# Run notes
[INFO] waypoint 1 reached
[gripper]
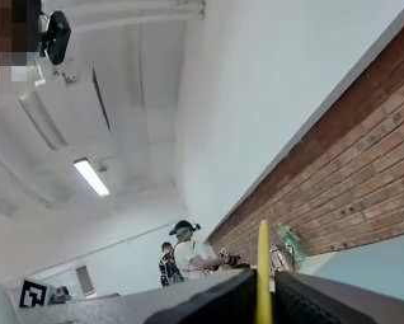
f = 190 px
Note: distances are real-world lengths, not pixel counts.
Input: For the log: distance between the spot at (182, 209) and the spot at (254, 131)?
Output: approx. 357.8cm
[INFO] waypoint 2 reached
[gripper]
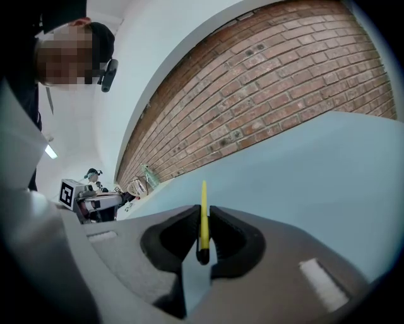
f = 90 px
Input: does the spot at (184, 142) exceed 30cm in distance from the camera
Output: yes
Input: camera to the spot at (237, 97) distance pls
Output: approx. 42.8cm
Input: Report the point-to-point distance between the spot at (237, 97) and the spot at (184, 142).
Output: approx. 44.5cm
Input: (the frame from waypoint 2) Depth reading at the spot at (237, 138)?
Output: approx. 51.6cm
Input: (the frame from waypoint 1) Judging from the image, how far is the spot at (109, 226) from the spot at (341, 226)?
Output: approx. 445.9cm
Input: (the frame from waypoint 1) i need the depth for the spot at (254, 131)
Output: approx. 114.7cm
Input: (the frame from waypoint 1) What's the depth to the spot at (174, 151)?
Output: approx. 375.2cm
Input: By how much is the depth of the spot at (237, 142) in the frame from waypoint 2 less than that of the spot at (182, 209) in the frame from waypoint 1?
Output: 388.9cm
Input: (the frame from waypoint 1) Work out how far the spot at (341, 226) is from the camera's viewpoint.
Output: approx. 80.1cm
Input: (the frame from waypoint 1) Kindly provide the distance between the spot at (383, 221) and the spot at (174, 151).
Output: approx. 345.9cm
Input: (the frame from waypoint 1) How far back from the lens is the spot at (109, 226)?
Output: approx. 415.1cm
